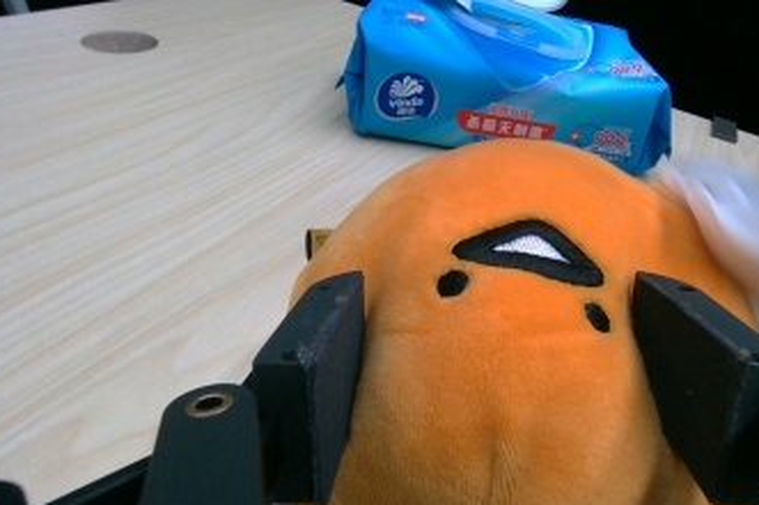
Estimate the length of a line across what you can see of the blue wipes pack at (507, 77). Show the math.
Physical span: about 19.2 cm
Endpoints: (350, 55), (670, 101)
Span in the image = sqrt((670 - 350)^2 + (101 - 55)^2) = 323 px
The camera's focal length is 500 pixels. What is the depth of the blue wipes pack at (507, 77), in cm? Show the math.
Depth = focal length * physical span / span in the image = 500 * 19.2 / 323 = 29.7 cm
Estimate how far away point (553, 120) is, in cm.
29.5
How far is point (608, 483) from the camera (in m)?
0.076
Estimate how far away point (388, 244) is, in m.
0.100
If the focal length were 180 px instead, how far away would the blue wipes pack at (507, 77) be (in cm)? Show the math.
Depth = focal length * physical span / span in the image = 180 * 19.2 / 323 = 10.7 cm
